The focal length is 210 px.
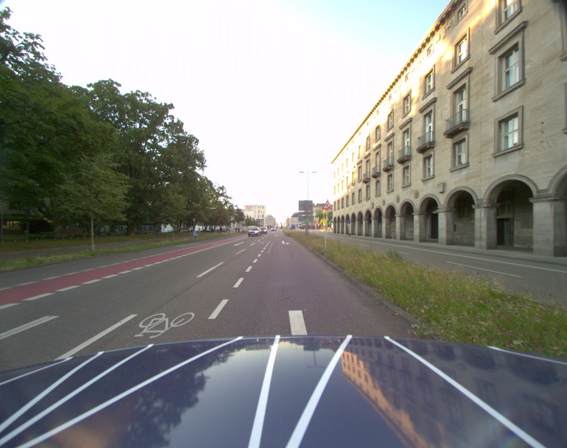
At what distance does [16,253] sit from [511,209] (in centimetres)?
3497

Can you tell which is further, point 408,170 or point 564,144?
point 408,170

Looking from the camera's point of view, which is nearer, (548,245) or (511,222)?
(548,245)

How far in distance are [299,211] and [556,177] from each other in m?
21.5

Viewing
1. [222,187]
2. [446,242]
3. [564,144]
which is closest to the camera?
[564,144]

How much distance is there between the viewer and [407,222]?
30.9 m

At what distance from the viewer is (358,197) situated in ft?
133

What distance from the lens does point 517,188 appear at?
16811mm

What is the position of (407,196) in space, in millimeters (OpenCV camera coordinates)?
(14290, -3222, 25116)

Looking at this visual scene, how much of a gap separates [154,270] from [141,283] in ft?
7.31

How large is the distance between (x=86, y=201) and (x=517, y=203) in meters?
30.5

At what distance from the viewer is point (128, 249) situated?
16405 millimetres

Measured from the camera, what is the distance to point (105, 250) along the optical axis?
16.0 m

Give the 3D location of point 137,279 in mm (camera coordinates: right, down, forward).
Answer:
(-5055, 1916, 7146)

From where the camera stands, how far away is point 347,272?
688cm

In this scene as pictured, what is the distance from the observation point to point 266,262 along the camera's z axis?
1019 centimetres

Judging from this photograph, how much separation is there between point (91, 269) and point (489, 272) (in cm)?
1680

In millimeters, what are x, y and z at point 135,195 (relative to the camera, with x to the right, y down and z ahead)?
(-16489, -3179, 23201)

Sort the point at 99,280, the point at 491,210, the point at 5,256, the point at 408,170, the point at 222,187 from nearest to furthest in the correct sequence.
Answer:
the point at 99,280 → the point at 5,256 → the point at 491,210 → the point at 408,170 → the point at 222,187

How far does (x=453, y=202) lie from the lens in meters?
19.0

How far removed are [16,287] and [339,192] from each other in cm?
5293

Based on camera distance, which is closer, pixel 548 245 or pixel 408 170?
pixel 548 245

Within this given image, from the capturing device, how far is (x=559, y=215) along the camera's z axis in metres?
11.8
